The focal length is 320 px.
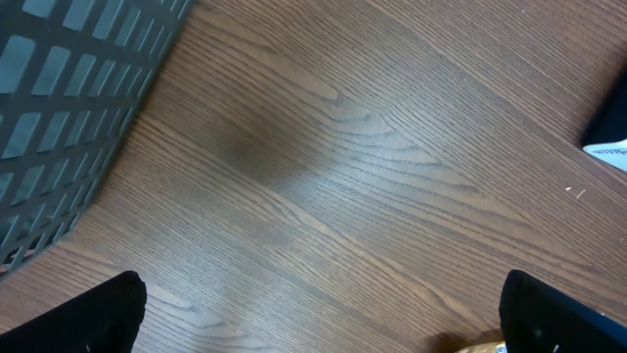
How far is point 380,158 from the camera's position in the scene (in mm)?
340

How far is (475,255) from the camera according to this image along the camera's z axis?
366mm

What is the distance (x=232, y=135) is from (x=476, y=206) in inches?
10.92

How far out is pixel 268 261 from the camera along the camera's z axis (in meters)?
0.355

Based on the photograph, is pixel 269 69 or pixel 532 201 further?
pixel 532 201

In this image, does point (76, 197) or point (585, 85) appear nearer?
point (76, 197)

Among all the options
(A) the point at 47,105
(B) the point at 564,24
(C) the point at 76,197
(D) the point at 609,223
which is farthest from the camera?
(D) the point at 609,223

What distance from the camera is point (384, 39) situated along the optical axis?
1.043 feet

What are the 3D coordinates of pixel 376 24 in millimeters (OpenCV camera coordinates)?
(60, -153, 315)

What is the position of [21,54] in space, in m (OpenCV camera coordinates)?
(-0.126, -0.053, 0.135)

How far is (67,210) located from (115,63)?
0.475 ft

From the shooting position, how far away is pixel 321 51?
1.041ft

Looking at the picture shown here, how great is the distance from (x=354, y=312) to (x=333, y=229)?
105 mm

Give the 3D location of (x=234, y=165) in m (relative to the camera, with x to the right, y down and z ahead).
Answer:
(-0.085, -0.014, 0.333)

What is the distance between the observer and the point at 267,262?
35.5 centimetres

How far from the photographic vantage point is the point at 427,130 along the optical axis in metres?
0.337

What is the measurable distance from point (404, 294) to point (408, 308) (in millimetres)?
19

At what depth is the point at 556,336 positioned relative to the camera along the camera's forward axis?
0.239 feet

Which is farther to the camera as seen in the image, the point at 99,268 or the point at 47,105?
the point at 99,268

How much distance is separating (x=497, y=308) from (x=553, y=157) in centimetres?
18.8

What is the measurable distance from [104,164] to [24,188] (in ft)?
0.374

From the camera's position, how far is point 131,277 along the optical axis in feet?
0.291

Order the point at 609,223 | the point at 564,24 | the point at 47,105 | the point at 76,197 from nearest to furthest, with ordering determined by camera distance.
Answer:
the point at 47,105 < the point at 76,197 < the point at 564,24 < the point at 609,223
